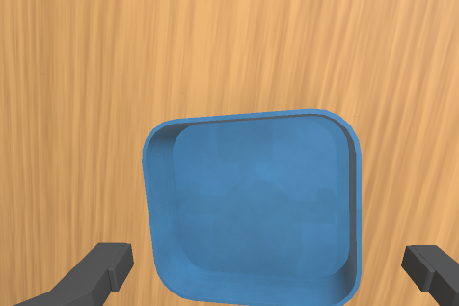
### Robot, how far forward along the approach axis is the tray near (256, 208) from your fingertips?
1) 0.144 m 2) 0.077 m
1

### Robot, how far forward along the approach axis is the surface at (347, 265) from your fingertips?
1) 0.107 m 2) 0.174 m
1

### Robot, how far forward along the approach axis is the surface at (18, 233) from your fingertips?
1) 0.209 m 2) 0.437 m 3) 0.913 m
1

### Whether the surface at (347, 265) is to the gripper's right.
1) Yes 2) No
1

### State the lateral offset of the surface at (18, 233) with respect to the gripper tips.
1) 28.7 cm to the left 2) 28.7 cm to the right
1

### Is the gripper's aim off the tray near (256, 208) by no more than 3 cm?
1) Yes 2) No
2

